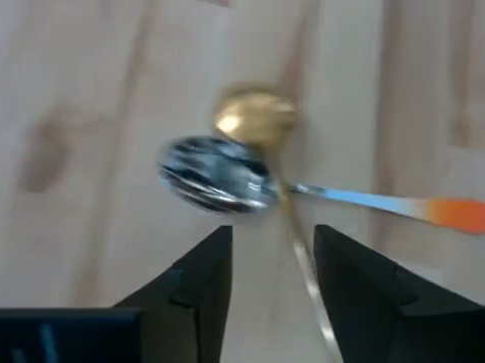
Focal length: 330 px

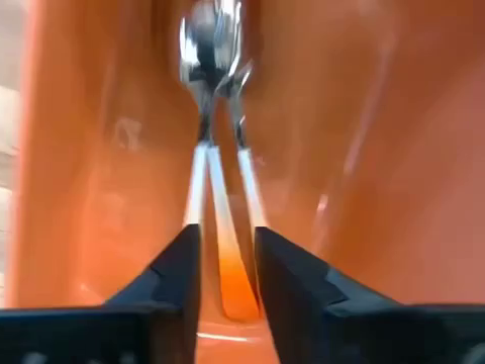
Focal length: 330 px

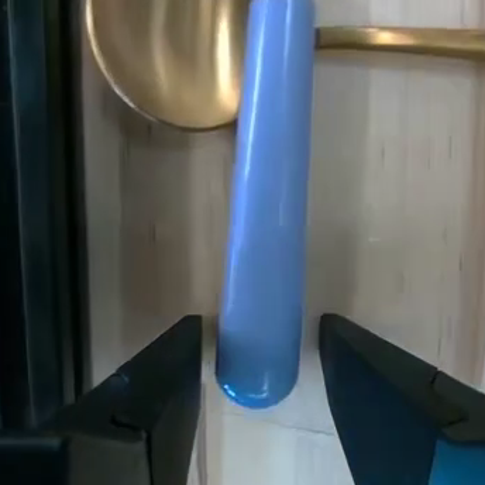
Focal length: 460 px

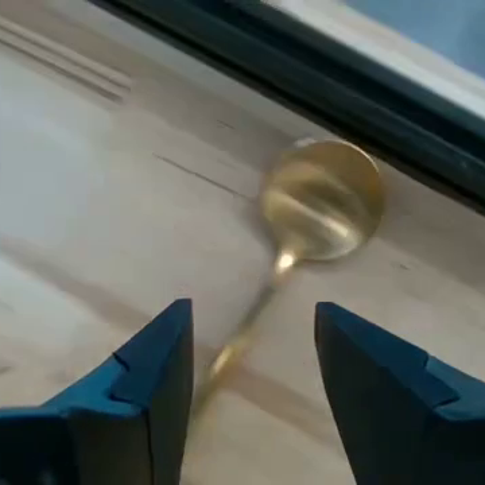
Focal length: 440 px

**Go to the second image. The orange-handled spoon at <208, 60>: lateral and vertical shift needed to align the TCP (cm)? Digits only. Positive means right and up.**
-1, +6

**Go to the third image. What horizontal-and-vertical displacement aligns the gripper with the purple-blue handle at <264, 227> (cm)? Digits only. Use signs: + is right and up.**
+0, +3

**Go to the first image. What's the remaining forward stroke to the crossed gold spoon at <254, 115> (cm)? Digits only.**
6

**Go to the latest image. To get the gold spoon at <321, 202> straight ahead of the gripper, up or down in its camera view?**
up

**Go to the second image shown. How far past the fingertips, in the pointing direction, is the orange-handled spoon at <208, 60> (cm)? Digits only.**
3

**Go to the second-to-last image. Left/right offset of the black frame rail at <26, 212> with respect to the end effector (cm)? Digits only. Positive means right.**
-5

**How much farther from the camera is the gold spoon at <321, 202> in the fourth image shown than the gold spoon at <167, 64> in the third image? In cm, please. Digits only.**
5

